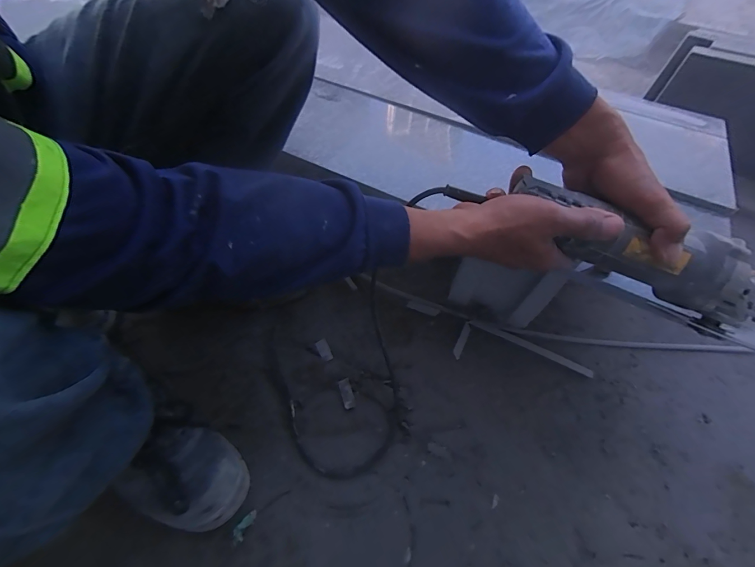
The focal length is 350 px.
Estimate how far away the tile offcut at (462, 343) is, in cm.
58.7
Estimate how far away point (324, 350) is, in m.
0.58
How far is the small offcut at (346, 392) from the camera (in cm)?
54.2
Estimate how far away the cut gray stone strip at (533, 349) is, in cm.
58.6
